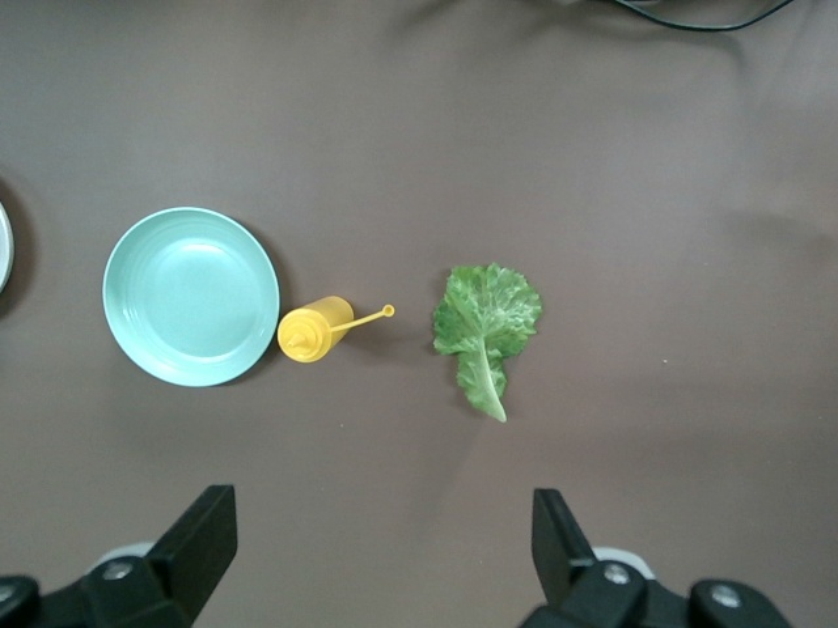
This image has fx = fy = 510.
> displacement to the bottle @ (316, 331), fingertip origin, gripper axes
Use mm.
The fingertips need to go 77 millimetres left, 15 millimetres up and 275 millimetres forward.
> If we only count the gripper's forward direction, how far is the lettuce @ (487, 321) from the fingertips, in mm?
399 millimetres or so.
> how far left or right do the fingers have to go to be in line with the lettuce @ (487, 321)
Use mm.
87 millimetres right, approximately.
